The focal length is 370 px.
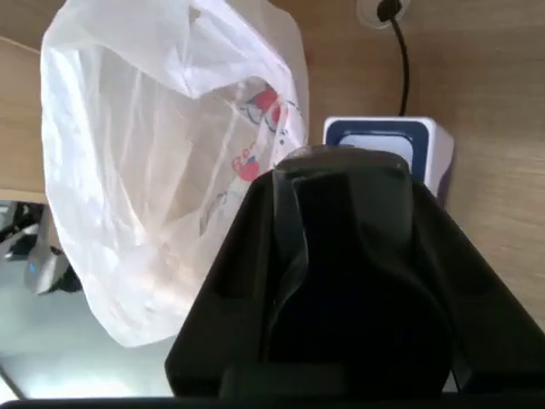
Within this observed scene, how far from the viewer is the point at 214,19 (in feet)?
1.083

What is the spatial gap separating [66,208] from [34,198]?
45.8 cm

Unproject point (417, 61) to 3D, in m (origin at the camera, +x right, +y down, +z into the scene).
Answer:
(0.132, -0.130, 0.327)

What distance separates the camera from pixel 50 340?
2.138 m

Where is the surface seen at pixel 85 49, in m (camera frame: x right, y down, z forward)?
(-0.148, -0.124, 0.307)

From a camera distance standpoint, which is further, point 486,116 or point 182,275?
point 182,275

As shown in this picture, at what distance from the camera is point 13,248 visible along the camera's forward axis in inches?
71.29

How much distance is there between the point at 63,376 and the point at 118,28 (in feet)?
7.235

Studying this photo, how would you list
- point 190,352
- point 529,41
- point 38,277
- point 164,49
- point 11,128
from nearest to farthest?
point 190,352 → point 529,41 → point 164,49 → point 11,128 → point 38,277

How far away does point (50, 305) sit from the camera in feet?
7.185

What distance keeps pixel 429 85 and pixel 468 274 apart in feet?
0.921

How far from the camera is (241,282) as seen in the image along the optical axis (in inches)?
3.38

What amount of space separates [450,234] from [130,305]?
0.381 metres

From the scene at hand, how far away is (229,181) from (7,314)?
269.8cm

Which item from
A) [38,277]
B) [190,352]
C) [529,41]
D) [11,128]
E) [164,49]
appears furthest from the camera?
[38,277]

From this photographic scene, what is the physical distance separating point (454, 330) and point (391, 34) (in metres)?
0.343

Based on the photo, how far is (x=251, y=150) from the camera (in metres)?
0.441

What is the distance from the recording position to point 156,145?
1.508 feet

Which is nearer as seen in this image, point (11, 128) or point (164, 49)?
point (164, 49)

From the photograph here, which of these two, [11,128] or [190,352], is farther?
[11,128]

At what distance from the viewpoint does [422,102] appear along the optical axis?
32.0cm

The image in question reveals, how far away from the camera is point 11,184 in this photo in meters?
0.696

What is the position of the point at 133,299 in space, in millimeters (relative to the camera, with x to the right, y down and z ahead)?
(-148, 102, 411)
